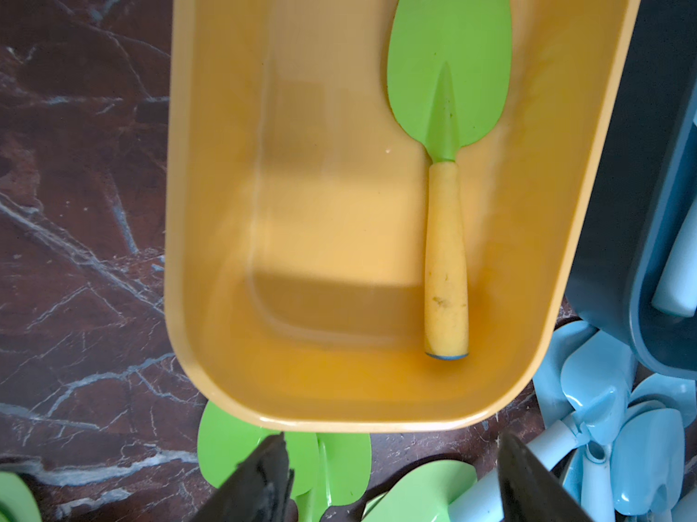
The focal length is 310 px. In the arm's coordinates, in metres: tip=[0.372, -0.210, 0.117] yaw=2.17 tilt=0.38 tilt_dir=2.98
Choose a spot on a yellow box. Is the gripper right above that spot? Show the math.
Yellow box: pixel (298, 169)
Spot straight below the gripper: (348, 331)
Error right in the image ~ -0.024 m
Error up in the image ~ 0.088 m
Image right, in the arm's axes = (cos(yaw), sin(yaw)) = (cos(2.17), sin(2.17)) = (-0.564, 0.826)
Image up, in the arm's axes = (-sin(yaw), cos(yaw)) = (-0.826, -0.564)
Move = error right * image right + error up * image up = -0.024 * (-0.564, 0.826) + 0.088 * (-0.826, -0.564) = (-0.059, -0.069) m
Target = tip + move = (0.372, -0.210) + (-0.059, -0.069) = (0.313, -0.279) m
Length of the move = sqrt((-0.059)**2 + (-0.069)**2) = 0.091 m
Lined up (within 0.02 m)? 0.091 >= 0.02, so no
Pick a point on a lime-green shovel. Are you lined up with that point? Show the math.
Lime-green shovel: pixel (449, 60)
Spot straight below the gripper: (348, 331)
Error right in the image ~ 0.058 m
Error up in the image ~ 0.141 m
Image right, in the arm's axes = (cos(yaw), sin(yaw)) = (cos(2.17), sin(2.17)) = (-0.564, 0.826)
Image up, in the arm's axes = (-sin(yaw), cos(yaw)) = (-0.826, -0.564)
Move = error right * image right + error up * image up = 0.058 * (-0.564, 0.826) + 0.141 * (-0.826, -0.564) = (-0.149, -0.032) m
Target = tip + move = (0.372, -0.210) + (-0.149, -0.032) = (0.223, -0.242) m
Length of the move = sqrt((-0.149)**2 + (-0.032)**2) = 0.152 m
Lined up (within 0.02 m)? 0.152 >= 0.02, so no
